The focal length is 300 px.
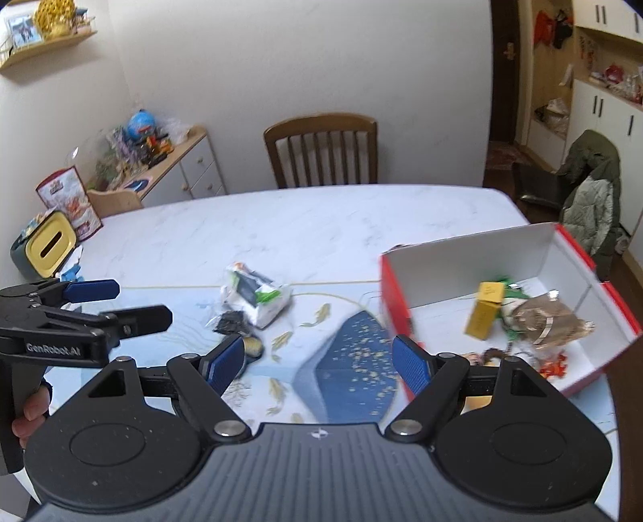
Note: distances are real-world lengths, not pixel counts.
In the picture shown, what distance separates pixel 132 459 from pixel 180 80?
1445 millimetres

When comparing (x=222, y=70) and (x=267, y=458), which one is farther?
(x=222, y=70)

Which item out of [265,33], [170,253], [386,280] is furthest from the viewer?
[265,33]

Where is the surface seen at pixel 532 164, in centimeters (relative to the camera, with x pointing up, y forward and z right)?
(98.0, 219.1, 201.7)

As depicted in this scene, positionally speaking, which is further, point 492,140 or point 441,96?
point 492,140

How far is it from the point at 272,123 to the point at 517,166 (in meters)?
1.295

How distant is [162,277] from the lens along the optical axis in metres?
0.531

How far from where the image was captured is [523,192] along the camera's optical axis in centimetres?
112.8

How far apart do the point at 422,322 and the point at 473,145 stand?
46.45 inches

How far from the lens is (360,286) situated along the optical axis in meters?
0.447

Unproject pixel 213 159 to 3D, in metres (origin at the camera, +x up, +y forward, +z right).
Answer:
(0.509, 1.287, -0.494)

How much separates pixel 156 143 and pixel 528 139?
314.8 cm

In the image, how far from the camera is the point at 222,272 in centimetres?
51.5

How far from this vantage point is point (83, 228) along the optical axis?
69.4cm

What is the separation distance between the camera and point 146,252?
60.2cm

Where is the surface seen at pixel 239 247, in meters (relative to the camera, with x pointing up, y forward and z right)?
(0.039, 0.559, -0.152)

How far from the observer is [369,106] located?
1.120m

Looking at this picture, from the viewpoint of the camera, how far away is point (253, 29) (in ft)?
2.959

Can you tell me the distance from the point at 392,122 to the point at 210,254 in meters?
1.000

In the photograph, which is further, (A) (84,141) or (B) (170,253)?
(A) (84,141)

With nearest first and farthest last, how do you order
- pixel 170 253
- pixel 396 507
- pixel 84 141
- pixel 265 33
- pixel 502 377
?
pixel 396 507
pixel 502 377
pixel 170 253
pixel 84 141
pixel 265 33

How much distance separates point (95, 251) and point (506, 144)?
3446 millimetres

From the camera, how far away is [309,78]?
1.051 meters
